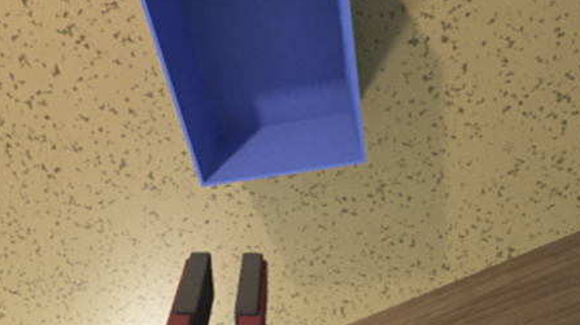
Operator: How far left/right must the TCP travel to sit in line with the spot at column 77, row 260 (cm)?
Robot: left: 20.3
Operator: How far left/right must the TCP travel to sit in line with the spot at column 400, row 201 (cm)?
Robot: right: 11.8
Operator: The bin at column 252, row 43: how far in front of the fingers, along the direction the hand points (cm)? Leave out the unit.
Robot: 26.0
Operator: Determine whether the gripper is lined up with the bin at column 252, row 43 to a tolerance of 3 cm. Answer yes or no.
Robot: yes
